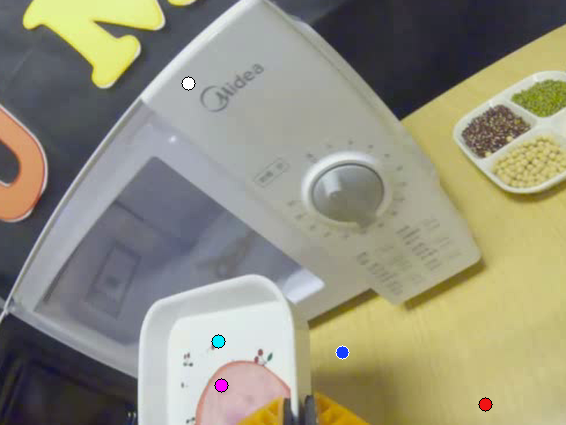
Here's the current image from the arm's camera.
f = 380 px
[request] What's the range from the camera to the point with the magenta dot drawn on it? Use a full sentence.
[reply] The scene depth at the point with the magenta dot drawn on it is 169 millimetres.
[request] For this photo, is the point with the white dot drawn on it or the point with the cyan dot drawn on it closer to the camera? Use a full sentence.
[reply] Weighing the point with the white dot drawn on it against the point with the cyan dot drawn on it for camera distance, the nearer is the point with the white dot drawn on it.
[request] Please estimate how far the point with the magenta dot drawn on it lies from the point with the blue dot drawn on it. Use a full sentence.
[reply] The distance of the point with the magenta dot drawn on it from the point with the blue dot drawn on it is about 153 millimetres.
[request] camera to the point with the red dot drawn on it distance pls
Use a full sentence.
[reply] Measured from the camera, the point with the red dot drawn on it is 173 millimetres away.
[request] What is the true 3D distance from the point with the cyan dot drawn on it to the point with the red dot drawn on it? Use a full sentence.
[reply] Taking depth into account, the point with the cyan dot drawn on it and the point with the red dot drawn on it are 172 millimetres apart.
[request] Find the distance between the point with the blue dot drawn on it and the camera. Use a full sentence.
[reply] From where the picture was taken, the point with the blue dot drawn on it is about 292 millimetres away.
